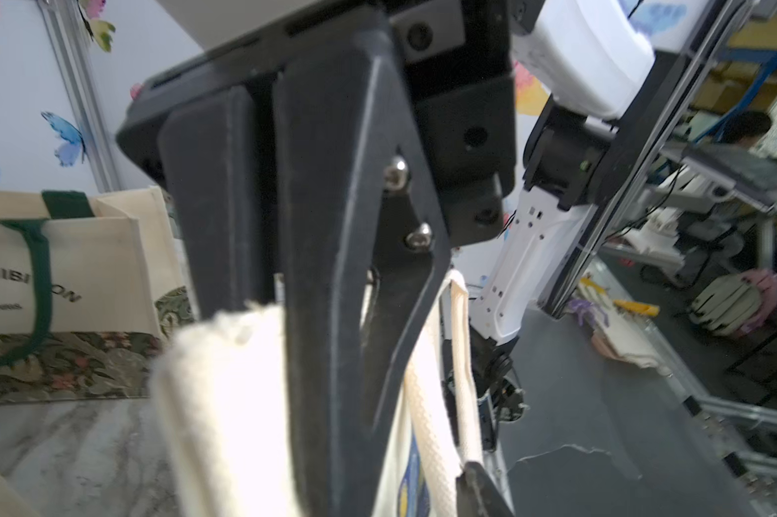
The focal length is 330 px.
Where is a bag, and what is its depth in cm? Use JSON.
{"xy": [115, 292], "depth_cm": 37.1}
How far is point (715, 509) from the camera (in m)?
0.508
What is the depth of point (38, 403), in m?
0.419
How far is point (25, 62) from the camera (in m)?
0.525
